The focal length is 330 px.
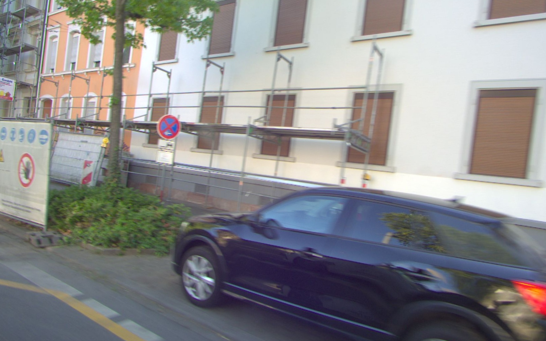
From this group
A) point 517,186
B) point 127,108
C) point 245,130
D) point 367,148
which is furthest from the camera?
point 127,108

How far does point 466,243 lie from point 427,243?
0.29 m

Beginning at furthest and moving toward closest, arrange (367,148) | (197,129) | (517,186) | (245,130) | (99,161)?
(99,161), (197,129), (245,130), (367,148), (517,186)

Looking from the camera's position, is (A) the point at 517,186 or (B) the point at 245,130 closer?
(A) the point at 517,186

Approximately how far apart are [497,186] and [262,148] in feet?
20.1

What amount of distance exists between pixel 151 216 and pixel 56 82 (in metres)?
16.6

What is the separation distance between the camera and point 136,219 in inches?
233

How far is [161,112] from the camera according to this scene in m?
13.0

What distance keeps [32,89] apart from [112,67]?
1613 centimetres

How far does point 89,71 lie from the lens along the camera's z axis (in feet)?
52.8

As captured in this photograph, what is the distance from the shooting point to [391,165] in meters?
7.88

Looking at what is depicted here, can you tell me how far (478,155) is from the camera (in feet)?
22.6

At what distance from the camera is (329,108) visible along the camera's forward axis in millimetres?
7969

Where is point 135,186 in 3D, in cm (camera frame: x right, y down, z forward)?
(-549, 64, 1348)

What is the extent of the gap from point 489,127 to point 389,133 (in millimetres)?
2109

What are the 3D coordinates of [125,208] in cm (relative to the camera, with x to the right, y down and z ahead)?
(-260, 65, 594)

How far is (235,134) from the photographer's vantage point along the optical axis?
1068 cm

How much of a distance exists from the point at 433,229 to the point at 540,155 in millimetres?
5533

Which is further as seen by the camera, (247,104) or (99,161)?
(99,161)

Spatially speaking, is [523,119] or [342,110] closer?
[523,119]

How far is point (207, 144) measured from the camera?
1152 centimetres

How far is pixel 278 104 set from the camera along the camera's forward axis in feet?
32.7

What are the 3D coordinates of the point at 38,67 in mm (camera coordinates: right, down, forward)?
(-13108, -5524, 19268)
